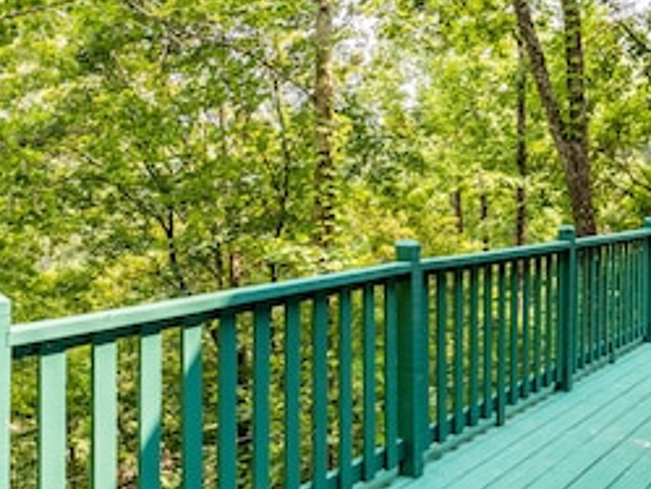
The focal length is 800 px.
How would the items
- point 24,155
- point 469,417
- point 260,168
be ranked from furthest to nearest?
point 260,168 > point 24,155 > point 469,417

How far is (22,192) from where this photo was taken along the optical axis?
8.35m

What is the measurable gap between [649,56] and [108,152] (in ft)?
30.7

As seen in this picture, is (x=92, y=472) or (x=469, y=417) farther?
(x=469, y=417)

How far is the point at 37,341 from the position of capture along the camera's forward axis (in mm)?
2061

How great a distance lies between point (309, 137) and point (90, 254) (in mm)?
2994

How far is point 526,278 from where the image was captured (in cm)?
523

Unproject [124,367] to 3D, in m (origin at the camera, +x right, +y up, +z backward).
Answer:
(-2.65, -1.59, -10.27)

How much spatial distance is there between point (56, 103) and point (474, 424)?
6.56 meters

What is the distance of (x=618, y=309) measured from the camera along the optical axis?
7148 millimetres

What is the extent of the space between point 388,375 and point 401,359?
106 mm

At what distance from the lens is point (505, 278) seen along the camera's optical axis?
16.3ft

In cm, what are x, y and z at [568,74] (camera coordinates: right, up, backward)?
(370, 270, -1323)

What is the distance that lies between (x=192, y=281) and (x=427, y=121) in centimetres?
932

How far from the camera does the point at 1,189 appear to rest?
807cm

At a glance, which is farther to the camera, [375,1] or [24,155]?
[375,1]

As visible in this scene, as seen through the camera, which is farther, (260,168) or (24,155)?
(260,168)

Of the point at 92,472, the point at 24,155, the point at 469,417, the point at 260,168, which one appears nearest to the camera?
the point at 92,472

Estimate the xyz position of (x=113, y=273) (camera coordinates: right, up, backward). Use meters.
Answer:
(-2.74, -0.36, -10.05)

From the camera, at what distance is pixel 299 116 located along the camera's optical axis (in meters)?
9.67

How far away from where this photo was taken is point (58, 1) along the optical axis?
7060mm

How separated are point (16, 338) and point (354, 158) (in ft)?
23.4

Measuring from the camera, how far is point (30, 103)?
10137 millimetres
